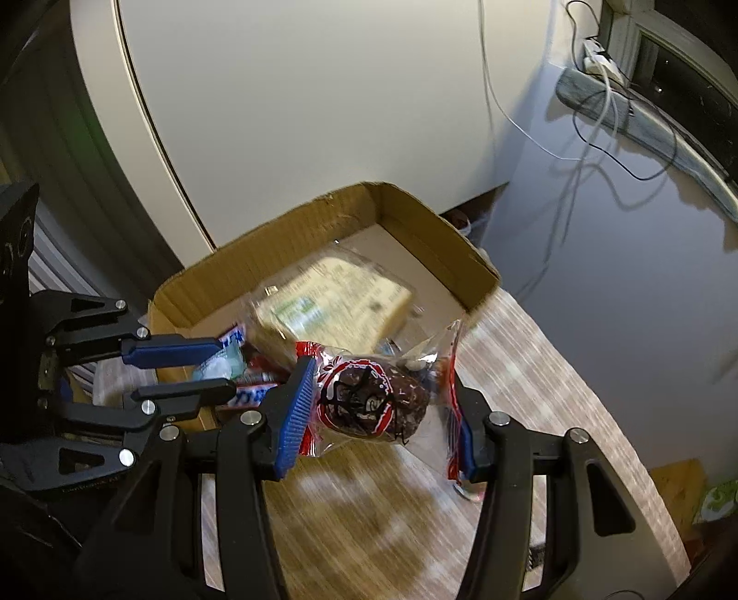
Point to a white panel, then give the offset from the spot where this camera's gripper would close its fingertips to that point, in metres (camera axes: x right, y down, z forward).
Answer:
(300, 115), offset (-0.072, -0.214, 0.111)

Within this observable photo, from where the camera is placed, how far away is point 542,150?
47.4 cm

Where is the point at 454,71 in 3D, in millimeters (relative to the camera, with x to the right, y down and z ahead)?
(112, -297, 288)

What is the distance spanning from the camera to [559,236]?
0.543 meters

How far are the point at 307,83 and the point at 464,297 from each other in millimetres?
256

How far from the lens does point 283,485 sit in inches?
6.76

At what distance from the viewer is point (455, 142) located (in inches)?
15.69

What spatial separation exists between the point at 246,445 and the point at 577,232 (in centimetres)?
67.0

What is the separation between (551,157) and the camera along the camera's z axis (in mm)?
463

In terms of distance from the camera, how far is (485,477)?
0.061 m

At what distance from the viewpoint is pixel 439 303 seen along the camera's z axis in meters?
0.256

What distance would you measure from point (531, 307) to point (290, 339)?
29.92 inches

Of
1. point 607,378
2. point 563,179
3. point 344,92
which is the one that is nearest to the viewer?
point 344,92

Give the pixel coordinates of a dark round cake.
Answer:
[373, 399]

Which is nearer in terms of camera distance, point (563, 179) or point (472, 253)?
point (472, 253)

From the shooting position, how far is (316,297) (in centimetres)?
18.2

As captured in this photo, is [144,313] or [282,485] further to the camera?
[144,313]

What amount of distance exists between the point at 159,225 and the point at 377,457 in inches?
11.27

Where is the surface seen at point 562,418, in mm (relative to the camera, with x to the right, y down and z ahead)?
(169, 112, 190)
